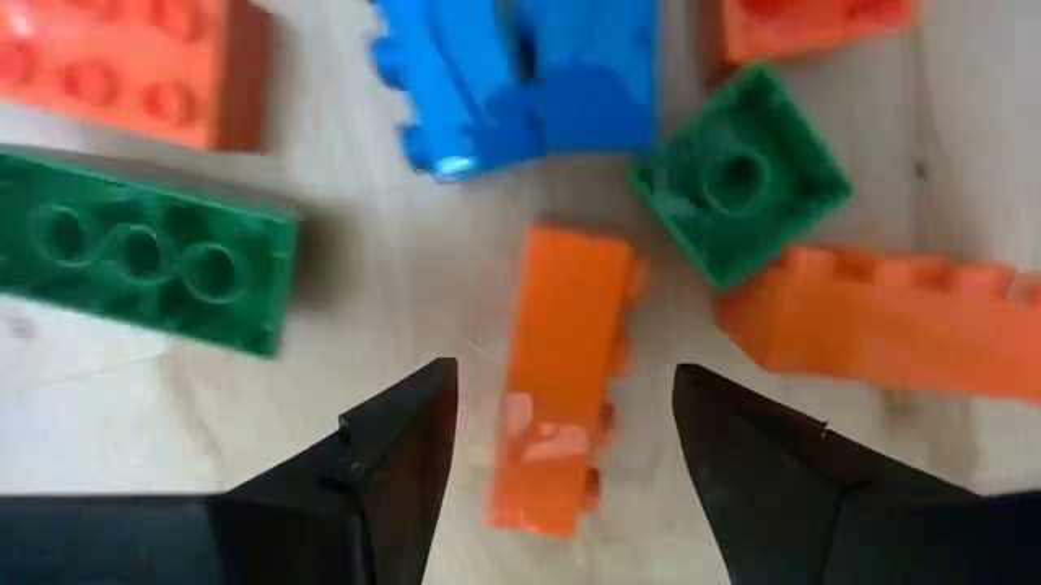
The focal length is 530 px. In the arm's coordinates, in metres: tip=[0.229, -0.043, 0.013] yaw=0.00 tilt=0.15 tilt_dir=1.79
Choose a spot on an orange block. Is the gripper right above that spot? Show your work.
Orange block: pixel (560, 398)
Where the gripper would land: (573, 389)
Gap right in the image ≈ -0.003 m
Gap up in the image ≈ 0.000 m
Image right, in the arm's axes = (cos(yaw), sin(yaw)) = (cos(0.00), sin(0.00)) = (1.000, 0.000)
Image up, in the arm's axes = (-sin(yaw), cos(yaw)) = (0.000, 1.000)
Move = gap right · image right + gap up · image up = -0.003 · (1.000, 0.000) + 0.000 · (0.000, 1.000) = (-0.003, 0.000) m
Target = tip + move = (0.229, -0.043) + (-0.003, 0.000) = (0.226, -0.043) m
Distance to move = √((-0.003)² + 0.000²) = 0.003 m
Lined up (within 0.02 m)? 0.003 < 0.02, so yes
